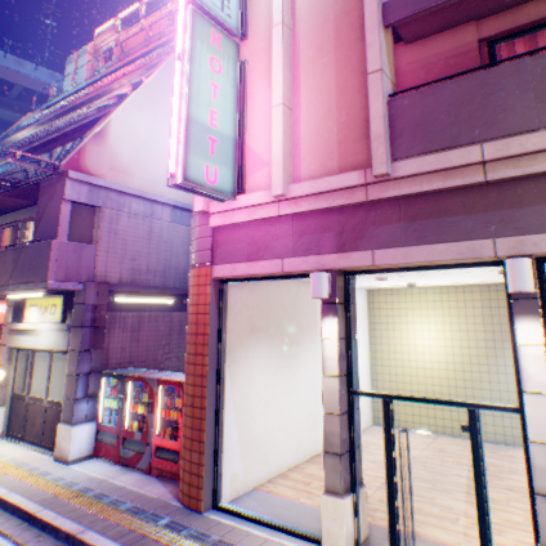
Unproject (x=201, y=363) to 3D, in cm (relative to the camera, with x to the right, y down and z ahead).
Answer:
(-138, 172, 846)

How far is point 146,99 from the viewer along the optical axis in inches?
514

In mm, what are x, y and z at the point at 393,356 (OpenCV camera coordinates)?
(3977, 2642, 13774)

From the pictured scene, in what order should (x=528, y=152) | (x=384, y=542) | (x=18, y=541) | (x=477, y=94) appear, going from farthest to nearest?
(x=18, y=541) → (x=384, y=542) → (x=477, y=94) → (x=528, y=152)

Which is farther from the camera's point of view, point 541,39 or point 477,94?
point 541,39

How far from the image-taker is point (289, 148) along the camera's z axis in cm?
746

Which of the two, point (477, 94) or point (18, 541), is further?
point (18, 541)

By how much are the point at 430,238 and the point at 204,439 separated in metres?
5.57

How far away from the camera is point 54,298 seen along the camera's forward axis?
40.1 ft

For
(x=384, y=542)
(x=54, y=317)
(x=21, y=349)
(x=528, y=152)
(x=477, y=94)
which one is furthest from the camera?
(x=21, y=349)

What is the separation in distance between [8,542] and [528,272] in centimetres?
921

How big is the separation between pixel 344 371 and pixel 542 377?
111 inches

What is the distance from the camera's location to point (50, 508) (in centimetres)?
852

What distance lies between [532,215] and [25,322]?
13779 mm

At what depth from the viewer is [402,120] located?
611cm

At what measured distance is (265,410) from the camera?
32.0 feet

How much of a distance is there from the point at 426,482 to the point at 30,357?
1213cm

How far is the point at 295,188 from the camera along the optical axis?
23.8 feet

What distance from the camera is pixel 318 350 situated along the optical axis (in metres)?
11.8

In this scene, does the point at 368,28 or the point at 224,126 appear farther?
the point at 224,126

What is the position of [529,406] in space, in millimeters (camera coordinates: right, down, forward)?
(3177, 1612, 5175)

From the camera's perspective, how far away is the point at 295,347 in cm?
1086

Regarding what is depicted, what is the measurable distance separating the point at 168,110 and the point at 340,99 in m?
8.68
